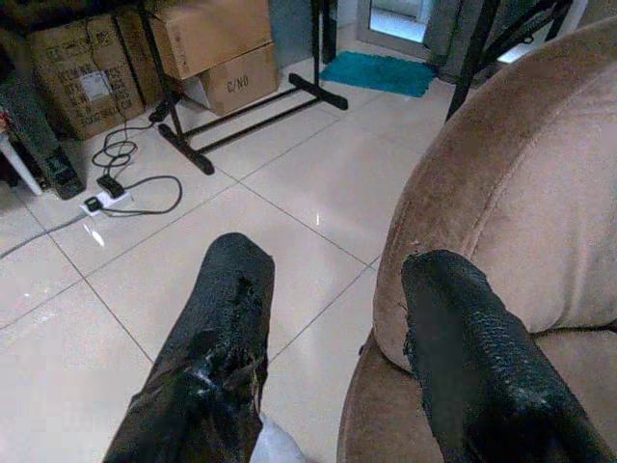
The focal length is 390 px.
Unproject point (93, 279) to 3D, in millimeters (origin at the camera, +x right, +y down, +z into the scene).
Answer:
(-603, 144, 1077)

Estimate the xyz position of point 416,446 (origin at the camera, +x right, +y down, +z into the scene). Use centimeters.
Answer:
(11.7, 24.1, 43.1)

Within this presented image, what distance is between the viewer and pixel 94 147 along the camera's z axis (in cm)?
149.9

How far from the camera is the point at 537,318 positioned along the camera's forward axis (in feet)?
1.468

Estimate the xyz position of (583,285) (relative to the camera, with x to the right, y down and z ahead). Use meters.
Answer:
(0.310, 0.066, 0.444)

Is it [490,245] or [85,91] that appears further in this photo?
[85,91]

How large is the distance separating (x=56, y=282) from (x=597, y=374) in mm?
1214

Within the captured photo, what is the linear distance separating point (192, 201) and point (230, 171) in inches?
7.06

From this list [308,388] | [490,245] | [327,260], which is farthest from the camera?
[327,260]

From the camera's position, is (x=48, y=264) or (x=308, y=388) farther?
(x=48, y=264)

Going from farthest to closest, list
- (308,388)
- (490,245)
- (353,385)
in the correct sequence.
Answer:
(308,388), (353,385), (490,245)

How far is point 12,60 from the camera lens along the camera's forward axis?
1.105 metres

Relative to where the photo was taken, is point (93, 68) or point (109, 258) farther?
point (93, 68)

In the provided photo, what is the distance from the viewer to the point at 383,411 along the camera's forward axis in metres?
0.469

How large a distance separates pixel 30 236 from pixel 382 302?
1.228 metres

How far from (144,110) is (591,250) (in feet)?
5.471

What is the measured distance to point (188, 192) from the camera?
1300 mm

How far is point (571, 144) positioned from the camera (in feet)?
1.194

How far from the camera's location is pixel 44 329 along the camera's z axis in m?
0.979

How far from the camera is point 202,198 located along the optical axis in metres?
1.278

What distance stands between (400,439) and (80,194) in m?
1.298

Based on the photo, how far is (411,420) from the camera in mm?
452

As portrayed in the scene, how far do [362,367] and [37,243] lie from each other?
44.04 inches
